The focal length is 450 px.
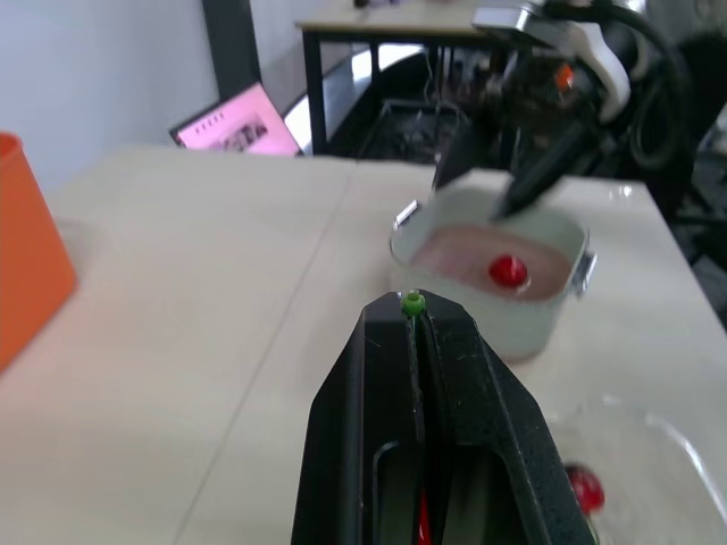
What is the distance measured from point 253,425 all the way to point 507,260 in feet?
0.799

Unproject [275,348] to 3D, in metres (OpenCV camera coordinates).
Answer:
(-0.076, 0.065, 0.383)

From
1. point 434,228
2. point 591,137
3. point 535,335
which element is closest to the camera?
point 591,137

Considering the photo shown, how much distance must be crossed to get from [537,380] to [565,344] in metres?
0.050

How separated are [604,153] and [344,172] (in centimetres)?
41.5

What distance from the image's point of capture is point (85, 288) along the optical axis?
1.447 ft

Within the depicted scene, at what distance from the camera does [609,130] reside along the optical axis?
0.264 metres

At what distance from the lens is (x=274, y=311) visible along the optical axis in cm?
41.6

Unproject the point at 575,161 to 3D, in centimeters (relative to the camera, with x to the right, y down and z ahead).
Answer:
(12.1, -6.3, 25.6)

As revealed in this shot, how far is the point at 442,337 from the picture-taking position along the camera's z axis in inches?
2.81

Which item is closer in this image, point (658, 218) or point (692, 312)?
point (692, 312)

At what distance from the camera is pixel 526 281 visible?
0.386 m

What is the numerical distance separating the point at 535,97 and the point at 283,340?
269 mm

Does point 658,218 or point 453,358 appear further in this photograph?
point 658,218

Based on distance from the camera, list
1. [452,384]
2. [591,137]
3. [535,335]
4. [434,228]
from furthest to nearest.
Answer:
[434,228], [535,335], [591,137], [452,384]

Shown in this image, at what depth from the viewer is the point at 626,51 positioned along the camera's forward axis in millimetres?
265

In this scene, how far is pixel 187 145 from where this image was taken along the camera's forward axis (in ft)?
2.789

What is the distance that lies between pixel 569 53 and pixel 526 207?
9.1cm

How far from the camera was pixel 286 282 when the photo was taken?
450mm

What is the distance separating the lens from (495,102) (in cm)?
29.6

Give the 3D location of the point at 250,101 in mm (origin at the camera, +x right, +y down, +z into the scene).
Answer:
(-254, -378, 989)

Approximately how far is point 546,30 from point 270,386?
306mm

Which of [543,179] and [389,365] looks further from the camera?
[543,179]
